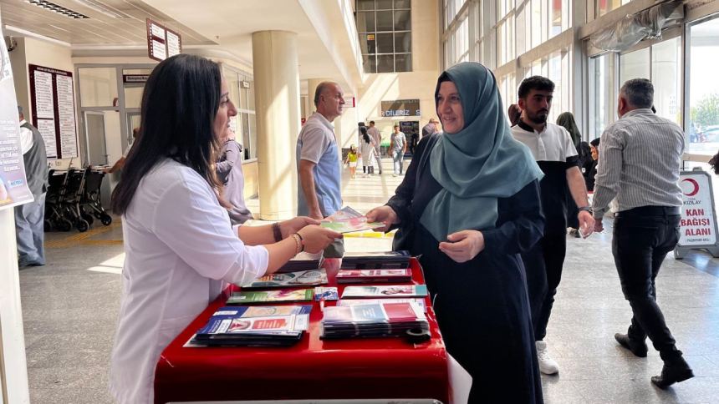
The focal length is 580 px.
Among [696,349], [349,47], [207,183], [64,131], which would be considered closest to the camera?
[207,183]

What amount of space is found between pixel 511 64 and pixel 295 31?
7386mm

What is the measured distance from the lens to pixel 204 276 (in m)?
1.62

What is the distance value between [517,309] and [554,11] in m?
11.0

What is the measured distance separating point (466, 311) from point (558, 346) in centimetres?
203

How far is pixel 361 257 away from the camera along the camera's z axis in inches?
86.7

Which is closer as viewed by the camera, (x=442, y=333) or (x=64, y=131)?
(x=442, y=333)

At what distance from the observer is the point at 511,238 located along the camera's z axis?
1.99 metres

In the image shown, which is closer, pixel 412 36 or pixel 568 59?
pixel 568 59

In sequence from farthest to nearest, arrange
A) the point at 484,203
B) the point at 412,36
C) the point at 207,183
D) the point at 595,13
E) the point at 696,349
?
the point at 412,36 → the point at 595,13 → the point at 696,349 → the point at 484,203 → the point at 207,183

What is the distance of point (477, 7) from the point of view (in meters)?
19.5

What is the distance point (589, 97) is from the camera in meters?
10.4

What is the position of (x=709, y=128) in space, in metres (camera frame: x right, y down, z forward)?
(4.39, -0.93, 7.28)

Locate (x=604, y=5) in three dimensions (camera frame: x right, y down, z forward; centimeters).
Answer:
(395, -317, 933)

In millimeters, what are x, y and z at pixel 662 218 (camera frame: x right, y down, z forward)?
(1688, 91, 3229)

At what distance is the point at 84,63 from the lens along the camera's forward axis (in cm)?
1237

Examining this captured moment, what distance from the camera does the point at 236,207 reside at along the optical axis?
178 inches

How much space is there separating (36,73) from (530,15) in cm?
1064

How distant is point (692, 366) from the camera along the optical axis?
3.36m

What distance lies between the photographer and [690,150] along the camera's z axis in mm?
7645

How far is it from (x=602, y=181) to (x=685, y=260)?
11.8 feet

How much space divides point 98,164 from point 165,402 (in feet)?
45.0

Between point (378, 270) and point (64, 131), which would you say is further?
point (64, 131)
